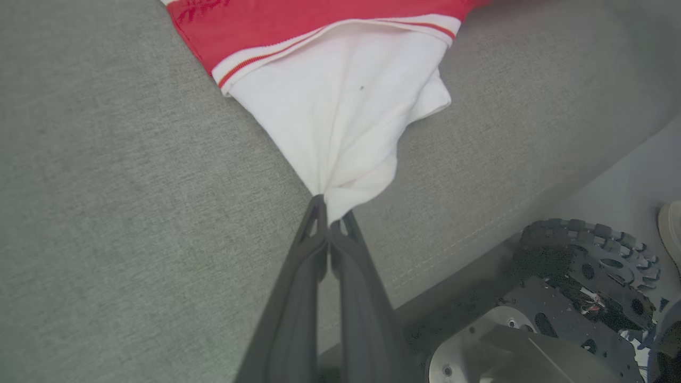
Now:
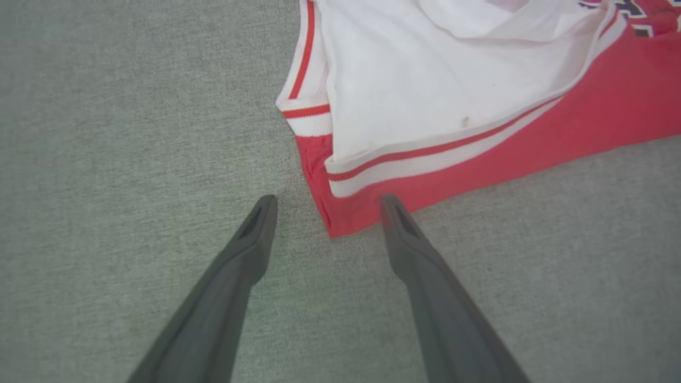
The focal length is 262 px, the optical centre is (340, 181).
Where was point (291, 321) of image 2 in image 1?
[190, 135]
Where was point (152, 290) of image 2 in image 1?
[78, 139]
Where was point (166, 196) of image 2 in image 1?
[82, 77]
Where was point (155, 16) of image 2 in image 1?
out of view
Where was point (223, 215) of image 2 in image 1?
[128, 80]
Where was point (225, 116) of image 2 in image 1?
[122, 23]
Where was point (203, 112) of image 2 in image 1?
[105, 23]
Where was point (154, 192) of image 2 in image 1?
[72, 76]
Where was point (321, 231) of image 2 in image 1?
[202, 76]
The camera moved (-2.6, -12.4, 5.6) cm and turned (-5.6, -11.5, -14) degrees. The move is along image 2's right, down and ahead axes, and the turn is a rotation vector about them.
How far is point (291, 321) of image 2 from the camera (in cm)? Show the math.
Same point in image 1: (190, 135)
Lens distortion: small
Without the rotation = (190, 135) rotated by (5.6, 11.5, 14) degrees = (267, 86)
Shift in y = 86 − 321 = -235 px
Pixels from centre = 86 − 181 = -95 px
Depth = (focal length × move down − pixels from centre × move ahead) ÷ shift = (262 × (-12.4) − (-95) × 5.6) ÷ (-235) = (-3248.8 − (-532)) ÷ (-235) = -2716.8 ÷ (-235) = 11.6 cm
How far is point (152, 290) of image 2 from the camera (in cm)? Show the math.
Same point in image 1: (78, 139)
Lens distortion: too large to triangulate
Depth ≈ 11.6 cm
